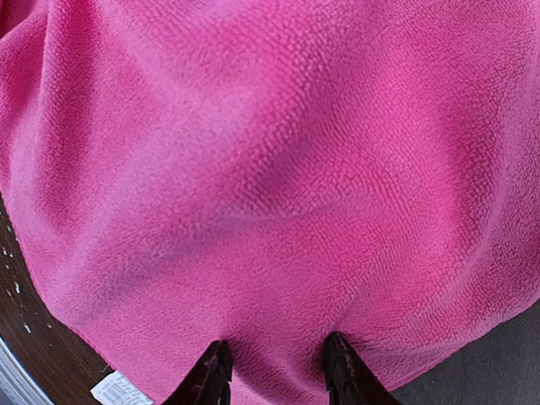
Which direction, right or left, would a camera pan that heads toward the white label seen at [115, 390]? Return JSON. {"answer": "left"}
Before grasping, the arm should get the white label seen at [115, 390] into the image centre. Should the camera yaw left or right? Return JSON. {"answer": "left"}
